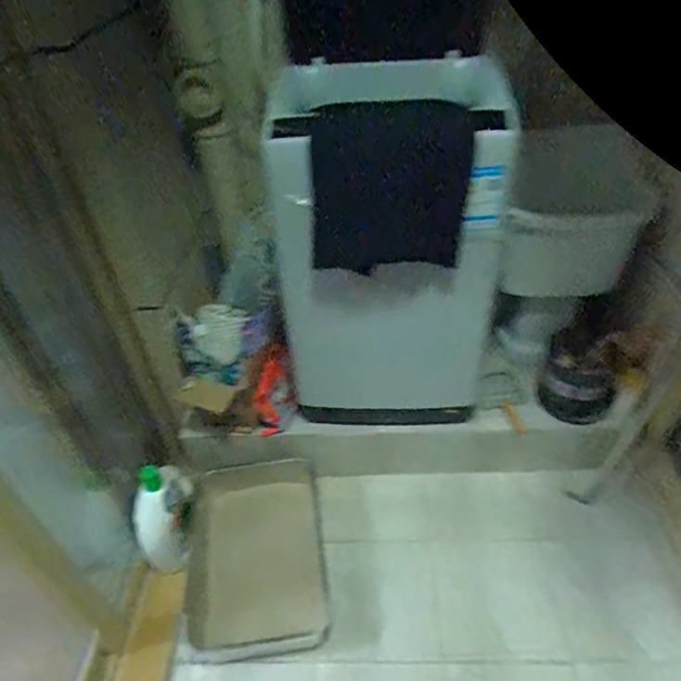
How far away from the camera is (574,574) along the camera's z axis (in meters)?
1.38

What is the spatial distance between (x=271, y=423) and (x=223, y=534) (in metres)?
0.34

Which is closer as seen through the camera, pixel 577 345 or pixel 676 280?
pixel 676 280

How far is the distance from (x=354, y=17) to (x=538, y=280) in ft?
2.57

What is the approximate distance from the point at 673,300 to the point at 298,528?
1148 mm

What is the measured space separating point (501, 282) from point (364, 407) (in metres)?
0.50

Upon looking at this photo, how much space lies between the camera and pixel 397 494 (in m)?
1.57

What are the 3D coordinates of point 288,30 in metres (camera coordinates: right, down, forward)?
(-0.116, -0.687, 1.170)

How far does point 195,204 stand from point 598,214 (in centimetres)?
101.2

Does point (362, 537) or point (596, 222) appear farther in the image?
point (362, 537)

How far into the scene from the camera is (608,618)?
128.4 cm

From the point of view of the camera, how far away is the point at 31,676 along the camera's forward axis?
142.3cm

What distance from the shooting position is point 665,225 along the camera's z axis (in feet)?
4.28

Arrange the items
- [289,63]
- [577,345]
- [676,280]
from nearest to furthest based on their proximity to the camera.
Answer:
[289,63], [676,280], [577,345]

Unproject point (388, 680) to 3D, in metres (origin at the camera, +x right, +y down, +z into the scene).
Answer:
(0.112, 0.799, 1.242)

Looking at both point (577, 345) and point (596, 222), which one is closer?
point (596, 222)

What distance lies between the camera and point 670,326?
53.15 inches

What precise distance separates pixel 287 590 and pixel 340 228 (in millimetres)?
934

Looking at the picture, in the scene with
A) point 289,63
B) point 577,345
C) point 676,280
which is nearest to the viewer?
point 289,63

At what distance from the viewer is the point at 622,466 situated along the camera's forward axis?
1433 millimetres

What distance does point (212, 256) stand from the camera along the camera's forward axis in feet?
4.67

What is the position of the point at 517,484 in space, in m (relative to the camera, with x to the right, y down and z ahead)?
(0.517, 0.422, 1.547)

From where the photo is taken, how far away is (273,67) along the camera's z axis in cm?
143.4
